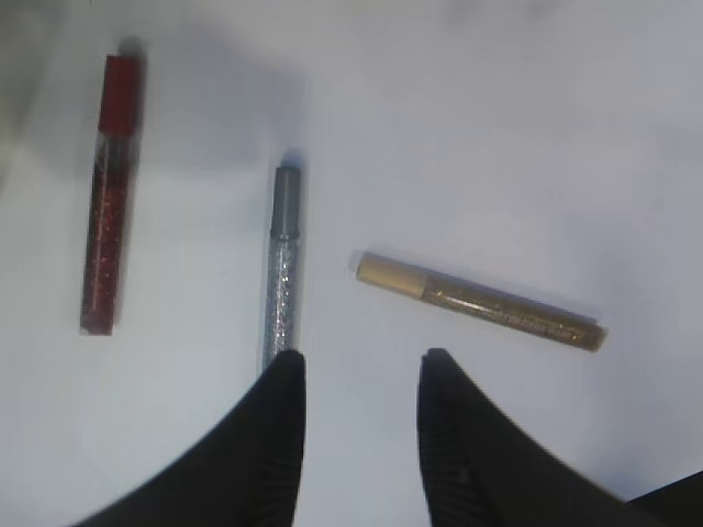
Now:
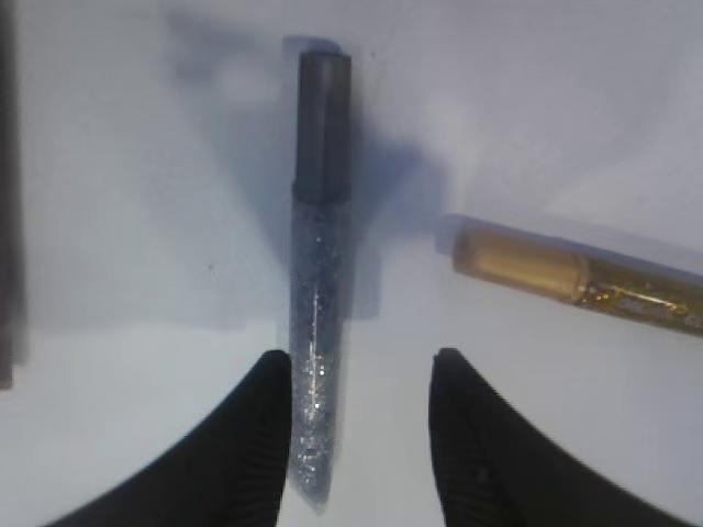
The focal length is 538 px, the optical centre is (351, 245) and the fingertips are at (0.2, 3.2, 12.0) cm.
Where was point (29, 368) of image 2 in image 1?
[120, 326]
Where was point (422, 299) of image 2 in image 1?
[340, 296]
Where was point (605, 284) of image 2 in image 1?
[436, 289]
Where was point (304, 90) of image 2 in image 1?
[277, 183]
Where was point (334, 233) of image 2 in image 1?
[291, 255]
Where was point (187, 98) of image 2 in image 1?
[220, 182]
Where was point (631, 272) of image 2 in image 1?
[451, 284]
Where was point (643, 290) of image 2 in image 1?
[457, 294]
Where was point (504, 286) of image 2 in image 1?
[383, 288]
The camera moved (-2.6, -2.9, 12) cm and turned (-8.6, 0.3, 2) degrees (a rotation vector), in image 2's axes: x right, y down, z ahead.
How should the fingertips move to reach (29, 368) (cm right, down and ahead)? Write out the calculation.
In image 1: (120, 326)
Lens distortion: small
Without the rotation = (120, 326) rotated by (8.6, -0.3, -2) degrees = (121, 253)
Shift in y = 253 − 368 = -115 px
Pixels from centre = 253 − 245 = 8 px
Depth = (focal length × move down − pixels from centre × move ahead) ÷ shift = (538 × (-2.9) − 8 × 12) ÷ (-115) = (-1560.2 − 96) ÷ (-115) = -1656.2 ÷ (-115) = 14.4 cm
Right of the camera ≈ -8.5 cm
Down from the camera ≈ 3.2 cm
From the fingertips = (right, down, depth) − fingertips = (-8.5, 3.2, 14.4) − (0.2, 3.2, 12.0) = (-8.7, 0.0, 2.4) cm
Between the fingers? no
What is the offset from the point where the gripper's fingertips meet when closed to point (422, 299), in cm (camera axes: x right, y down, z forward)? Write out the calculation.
In image 1: (340, 296)
Lens distortion: small
Without the rotation = (340, 296) rotated by (8.6, -0.3, -2) degrees = (338, 215)
Shift in x = 338 − 422 = -84 px
Pixels from centre = 338 − 351 = -13 px
Depth = (focal length × move right − pixels from centre × move ahead) ÷ shift = (538 × (-2.6) − (-13) × 12) ÷ (-84) = (-1398.8 − (-156)) ÷ (-84) = -1242.8 ÷ (-84) = 14.8 cm
Right of the camera = (x − centre x) × depth ÷ focal length = (422 − 351) × 14.8 ÷ 538 = 2.0 cm
Down from the camera = (y − centre y) × depth ÷ focal length = (299 − 245) × 14.8 ÷ 538 = 1.5 cm
From the fingertips = (right, down, depth) − fingertips = (2.0, 1.5, 14.8) − (0.2, 3.2, 12.0) = (1.8, -1.7, 2.8) cm
Between the fingers? no
